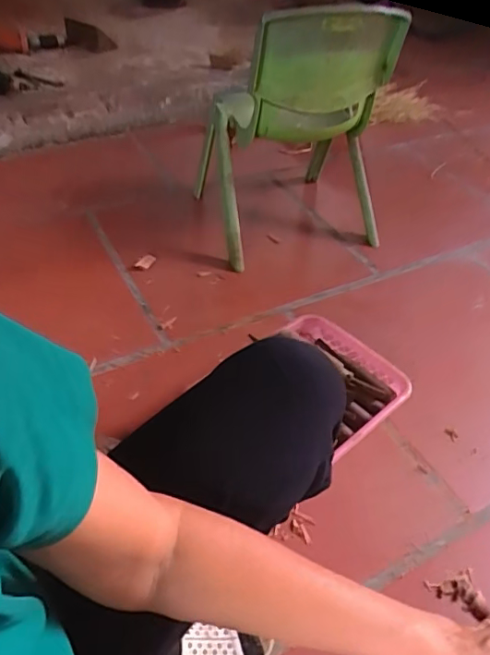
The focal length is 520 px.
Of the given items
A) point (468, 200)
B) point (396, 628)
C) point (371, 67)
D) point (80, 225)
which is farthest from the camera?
point (468, 200)

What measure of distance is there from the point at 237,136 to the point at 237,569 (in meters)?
0.946

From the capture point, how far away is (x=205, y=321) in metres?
1.108

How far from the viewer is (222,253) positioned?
3.753 ft

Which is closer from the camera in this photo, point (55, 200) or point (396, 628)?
point (396, 628)

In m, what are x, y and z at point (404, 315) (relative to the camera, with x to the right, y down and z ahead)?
(0.340, -0.026, 1.104)

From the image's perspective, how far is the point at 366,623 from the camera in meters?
0.354

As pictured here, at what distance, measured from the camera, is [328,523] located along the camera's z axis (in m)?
0.732

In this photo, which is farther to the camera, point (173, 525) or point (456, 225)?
point (456, 225)

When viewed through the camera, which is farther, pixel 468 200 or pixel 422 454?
pixel 468 200

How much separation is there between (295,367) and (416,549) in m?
0.429

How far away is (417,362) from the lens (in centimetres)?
101.5

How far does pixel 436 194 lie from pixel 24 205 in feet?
3.798

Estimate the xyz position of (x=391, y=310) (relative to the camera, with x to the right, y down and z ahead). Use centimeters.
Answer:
(31.3, -3.6, 110.6)

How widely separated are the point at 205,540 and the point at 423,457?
562mm

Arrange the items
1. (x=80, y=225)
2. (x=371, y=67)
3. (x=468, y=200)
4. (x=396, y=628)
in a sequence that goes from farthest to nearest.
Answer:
1. (x=468, y=200)
2. (x=80, y=225)
3. (x=371, y=67)
4. (x=396, y=628)

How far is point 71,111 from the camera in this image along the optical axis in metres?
1.405

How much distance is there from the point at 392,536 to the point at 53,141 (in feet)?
3.966

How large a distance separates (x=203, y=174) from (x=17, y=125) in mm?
471

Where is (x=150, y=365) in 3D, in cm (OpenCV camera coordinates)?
(-17.3, 6.9, 95.5)

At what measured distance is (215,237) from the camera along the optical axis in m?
1.136

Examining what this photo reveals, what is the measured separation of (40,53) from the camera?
148.4cm

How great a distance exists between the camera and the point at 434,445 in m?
0.847
